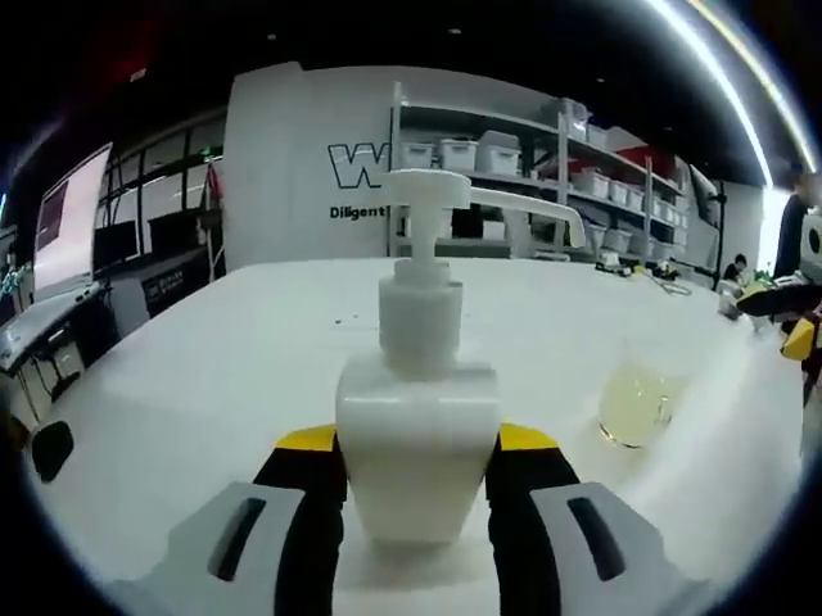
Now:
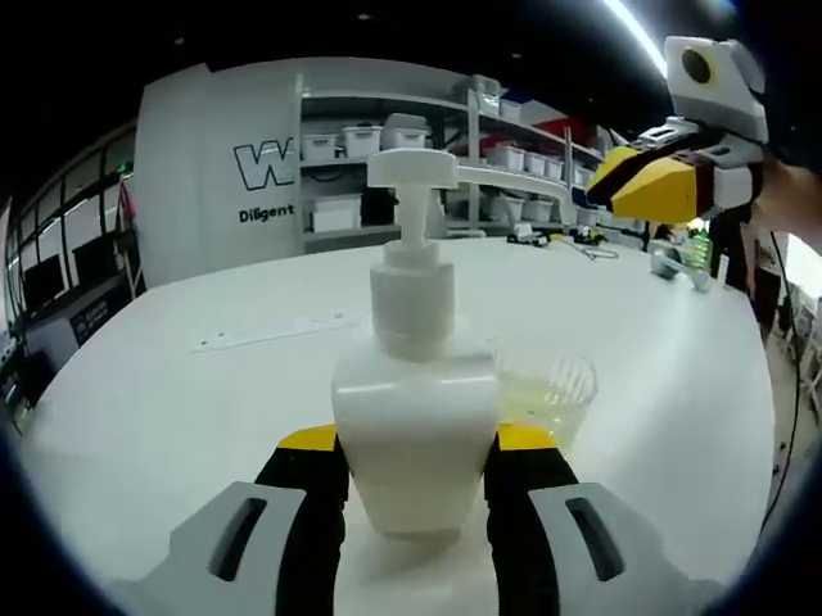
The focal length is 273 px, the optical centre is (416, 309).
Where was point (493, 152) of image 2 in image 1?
[580, 177]
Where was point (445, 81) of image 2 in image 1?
[534, 102]
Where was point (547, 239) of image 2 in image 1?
[631, 270]
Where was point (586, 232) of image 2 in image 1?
[664, 267]
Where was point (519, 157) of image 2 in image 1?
[603, 184]
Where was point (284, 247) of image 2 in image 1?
[374, 247]
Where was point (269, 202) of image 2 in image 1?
[360, 202]
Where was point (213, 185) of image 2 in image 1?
[306, 178]
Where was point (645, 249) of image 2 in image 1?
[714, 289]
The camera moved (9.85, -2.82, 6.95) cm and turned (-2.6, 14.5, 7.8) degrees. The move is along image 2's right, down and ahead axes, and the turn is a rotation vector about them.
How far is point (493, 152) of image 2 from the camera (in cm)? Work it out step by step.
Match in image 1: (580, 177)
Lens distortion: too large to triangulate
Depth ≈ 259.7 cm
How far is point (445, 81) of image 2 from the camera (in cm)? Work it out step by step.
Match in image 1: (534, 102)
Lens distortion: too large to triangulate
Depth ≈ 230.3 cm
